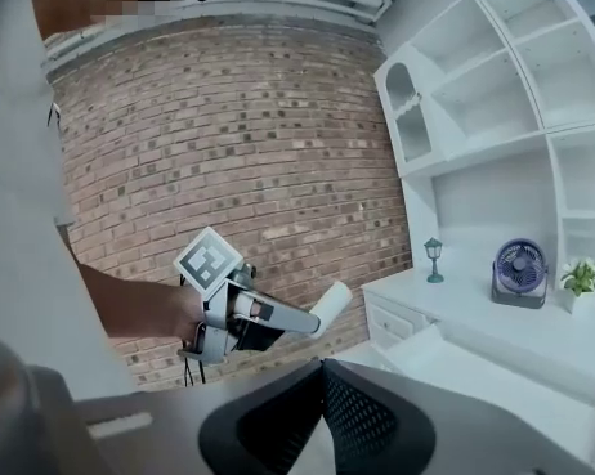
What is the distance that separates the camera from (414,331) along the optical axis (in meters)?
0.55

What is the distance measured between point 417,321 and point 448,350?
14.2 centimetres

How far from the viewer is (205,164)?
85.9 centimetres

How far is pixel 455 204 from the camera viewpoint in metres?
0.90

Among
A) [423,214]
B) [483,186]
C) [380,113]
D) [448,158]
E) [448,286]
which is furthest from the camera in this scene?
[380,113]

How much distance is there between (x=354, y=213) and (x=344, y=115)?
1.886ft

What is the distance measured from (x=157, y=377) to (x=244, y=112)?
54.45 inches

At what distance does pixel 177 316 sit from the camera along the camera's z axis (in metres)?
0.21

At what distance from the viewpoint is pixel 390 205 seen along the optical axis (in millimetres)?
1081

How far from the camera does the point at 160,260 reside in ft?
2.62

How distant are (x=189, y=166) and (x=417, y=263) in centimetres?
124.7

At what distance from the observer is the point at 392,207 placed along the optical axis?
1.08 m

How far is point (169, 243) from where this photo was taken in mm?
810

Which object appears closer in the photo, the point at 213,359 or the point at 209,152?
the point at 213,359

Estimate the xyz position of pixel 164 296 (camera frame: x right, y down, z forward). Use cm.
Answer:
(-16.8, 6.7, 21.6)

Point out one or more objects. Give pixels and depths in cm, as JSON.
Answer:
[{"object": "cylinder", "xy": [334, 300], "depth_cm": 25.2}]

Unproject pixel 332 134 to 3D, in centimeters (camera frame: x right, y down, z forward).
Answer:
(17.8, -56.4, 100.8)

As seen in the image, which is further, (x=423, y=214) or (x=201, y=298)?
(x=423, y=214)
